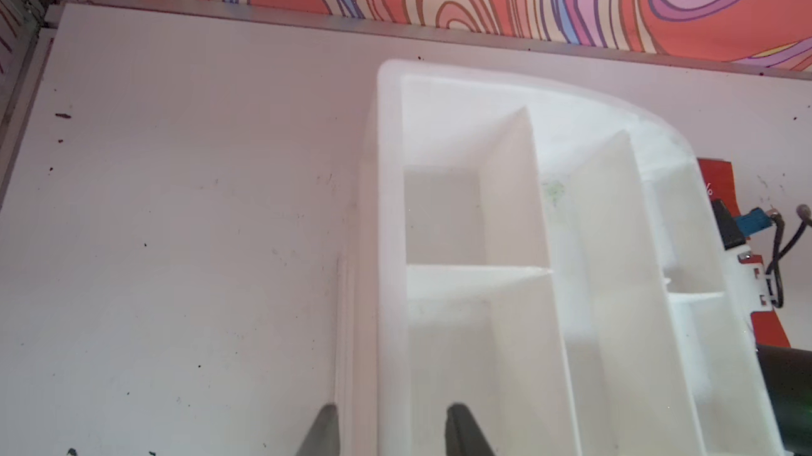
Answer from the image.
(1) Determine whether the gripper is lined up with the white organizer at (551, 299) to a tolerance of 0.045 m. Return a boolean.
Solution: false
